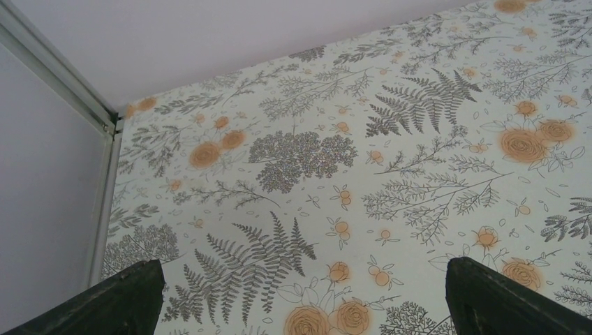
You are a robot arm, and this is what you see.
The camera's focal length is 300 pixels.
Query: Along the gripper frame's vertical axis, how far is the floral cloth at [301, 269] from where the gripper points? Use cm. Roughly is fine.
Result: 14cm down
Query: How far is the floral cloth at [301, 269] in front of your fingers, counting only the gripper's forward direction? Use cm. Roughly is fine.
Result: approx. 15cm
